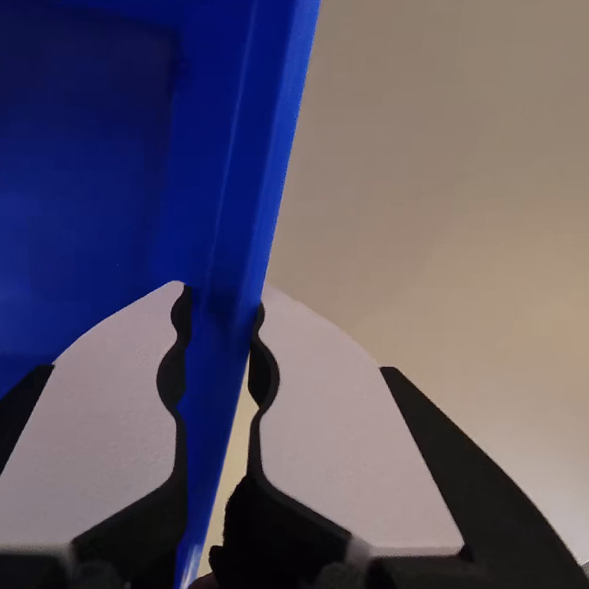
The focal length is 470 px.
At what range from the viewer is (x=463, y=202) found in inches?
9.64

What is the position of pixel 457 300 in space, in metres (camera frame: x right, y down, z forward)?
(0.080, 0.004, 0.264)

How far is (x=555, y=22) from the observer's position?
0.23 meters

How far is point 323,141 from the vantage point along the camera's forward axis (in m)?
0.21

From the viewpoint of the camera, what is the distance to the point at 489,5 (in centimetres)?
21.6

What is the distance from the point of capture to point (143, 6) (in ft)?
0.51

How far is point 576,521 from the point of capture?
0.37m

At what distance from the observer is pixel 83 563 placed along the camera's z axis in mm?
57

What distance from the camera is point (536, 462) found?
33.4 cm

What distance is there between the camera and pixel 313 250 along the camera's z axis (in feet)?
0.74
